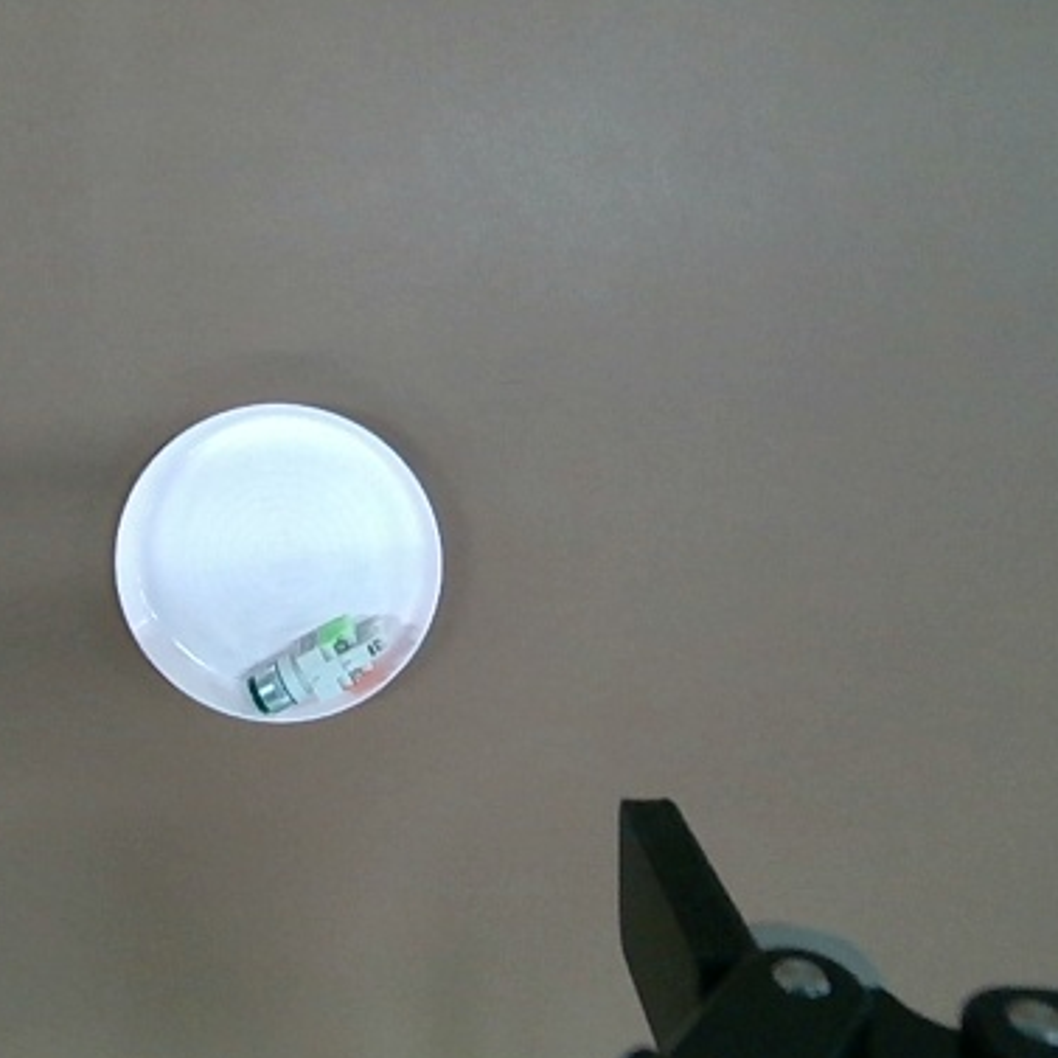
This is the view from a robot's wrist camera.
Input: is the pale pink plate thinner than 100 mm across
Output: no
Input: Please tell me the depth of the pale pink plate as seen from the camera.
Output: 619 mm
